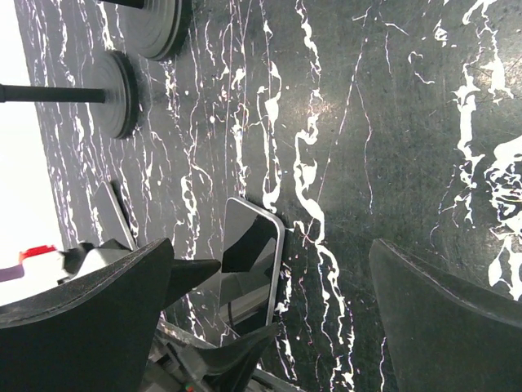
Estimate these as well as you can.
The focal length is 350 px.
| the phone stand at (112, 97) depth along approach from the jaw tips | 0.300 m |
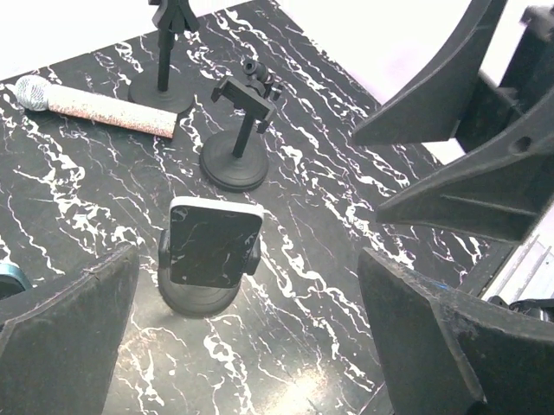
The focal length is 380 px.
| the phone stand at (194, 302) depth along approach from the jaw tips | 0.137 m |
